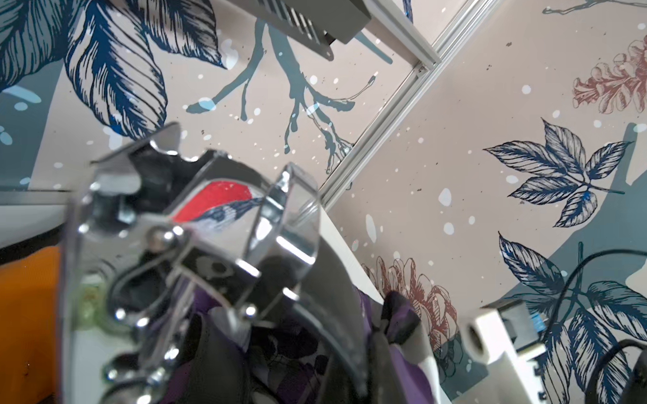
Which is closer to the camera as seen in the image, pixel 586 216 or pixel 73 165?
pixel 73 165

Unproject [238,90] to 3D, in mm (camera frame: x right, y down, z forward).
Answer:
(-131, -166, 512)

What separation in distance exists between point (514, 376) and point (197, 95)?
0.482 metres

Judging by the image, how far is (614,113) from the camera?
47.0 cm

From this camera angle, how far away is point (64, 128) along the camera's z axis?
41.9cm

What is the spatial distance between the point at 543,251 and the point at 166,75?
65.1cm

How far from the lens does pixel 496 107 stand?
60.1cm

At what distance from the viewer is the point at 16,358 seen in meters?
0.253

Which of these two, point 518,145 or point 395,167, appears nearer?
point 518,145

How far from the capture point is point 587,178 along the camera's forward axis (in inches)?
19.63

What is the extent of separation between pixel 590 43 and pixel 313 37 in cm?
51.7

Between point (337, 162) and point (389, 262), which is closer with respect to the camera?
point (389, 262)

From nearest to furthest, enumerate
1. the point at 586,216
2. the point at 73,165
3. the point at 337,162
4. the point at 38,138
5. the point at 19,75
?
the point at 19,75 → the point at 38,138 → the point at 73,165 → the point at 586,216 → the point at 337,162

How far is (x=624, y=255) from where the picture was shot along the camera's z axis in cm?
47.1

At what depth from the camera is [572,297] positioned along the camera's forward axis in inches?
20.67

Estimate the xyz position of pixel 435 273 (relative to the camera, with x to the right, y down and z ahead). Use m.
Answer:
(0.244, 0.142, 0.695)

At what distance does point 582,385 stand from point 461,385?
0.218 meters

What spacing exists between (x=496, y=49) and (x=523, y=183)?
264 millimetres

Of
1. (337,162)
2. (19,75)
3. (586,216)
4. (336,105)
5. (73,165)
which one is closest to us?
(19,75)

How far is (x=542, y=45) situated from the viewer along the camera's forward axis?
544 mm

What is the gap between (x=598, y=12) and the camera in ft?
1.589

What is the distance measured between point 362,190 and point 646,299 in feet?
1.833

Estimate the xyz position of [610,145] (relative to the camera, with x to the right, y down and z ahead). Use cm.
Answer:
(46.9, -8.5, 47.5)
